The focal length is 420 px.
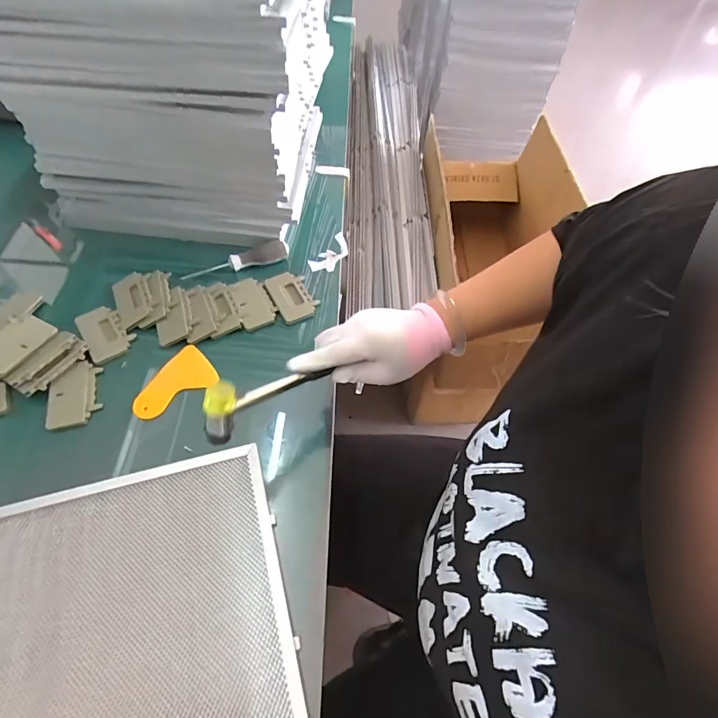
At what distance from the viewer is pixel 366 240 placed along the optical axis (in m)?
0.927

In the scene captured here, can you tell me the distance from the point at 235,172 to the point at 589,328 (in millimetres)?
472

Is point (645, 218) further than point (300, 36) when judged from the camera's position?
No

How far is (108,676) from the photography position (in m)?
0.359

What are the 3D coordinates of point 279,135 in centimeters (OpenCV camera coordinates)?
(-11.9, -33.3, 63.2)

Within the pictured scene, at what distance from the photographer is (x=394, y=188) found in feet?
3.223

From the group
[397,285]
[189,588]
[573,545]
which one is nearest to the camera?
[573,545]

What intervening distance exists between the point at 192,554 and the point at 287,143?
56.7 centimetres

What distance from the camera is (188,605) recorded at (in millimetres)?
396

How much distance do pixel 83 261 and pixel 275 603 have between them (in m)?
0.613

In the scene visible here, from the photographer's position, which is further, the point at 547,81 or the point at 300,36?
the point at 547,81

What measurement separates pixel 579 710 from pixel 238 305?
20.73 inches

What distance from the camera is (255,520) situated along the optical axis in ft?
1.440

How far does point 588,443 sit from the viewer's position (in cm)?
24.6

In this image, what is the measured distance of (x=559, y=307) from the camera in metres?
0.330

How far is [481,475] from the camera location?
284mm

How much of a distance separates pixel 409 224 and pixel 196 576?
30.47 inches

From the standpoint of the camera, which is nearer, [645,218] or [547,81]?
[645,218]

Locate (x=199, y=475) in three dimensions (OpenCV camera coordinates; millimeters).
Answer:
(-171, 124, 454)

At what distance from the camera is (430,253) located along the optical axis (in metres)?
0.952

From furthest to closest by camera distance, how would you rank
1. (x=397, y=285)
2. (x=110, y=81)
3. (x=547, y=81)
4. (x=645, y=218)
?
1. (x=547, y=81)
2. (x=397, y=285)
3. (x=110, y=81)
4. (x=645, y=218)

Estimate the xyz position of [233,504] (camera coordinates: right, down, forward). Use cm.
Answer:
(-13.2, 15.3, 44.6)

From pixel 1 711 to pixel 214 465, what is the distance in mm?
243
